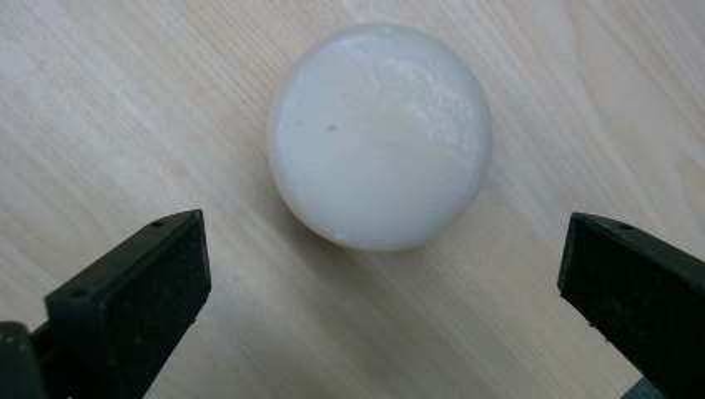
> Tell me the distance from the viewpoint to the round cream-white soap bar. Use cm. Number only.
9.8
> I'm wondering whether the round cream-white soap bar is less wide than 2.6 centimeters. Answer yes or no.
no
